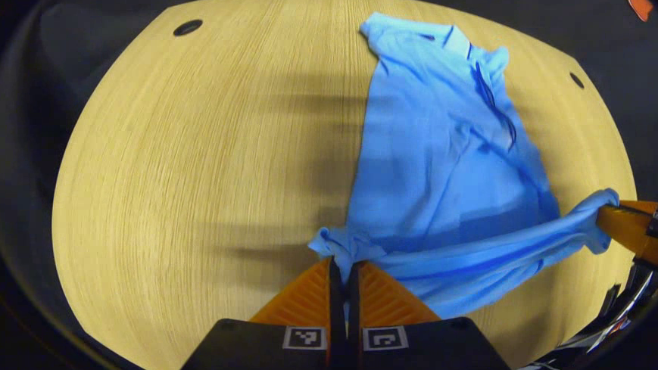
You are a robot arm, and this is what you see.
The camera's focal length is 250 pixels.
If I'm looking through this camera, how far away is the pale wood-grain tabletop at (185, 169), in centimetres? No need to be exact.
About 22 cm.
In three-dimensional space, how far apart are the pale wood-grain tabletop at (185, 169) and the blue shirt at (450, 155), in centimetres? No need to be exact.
About 27 cm.
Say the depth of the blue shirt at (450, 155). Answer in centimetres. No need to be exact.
About 22 cm.
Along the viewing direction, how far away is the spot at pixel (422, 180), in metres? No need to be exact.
About 0.21 m.
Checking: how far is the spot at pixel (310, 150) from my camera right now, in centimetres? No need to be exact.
About 23 cm.
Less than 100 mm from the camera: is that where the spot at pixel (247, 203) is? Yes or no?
No.
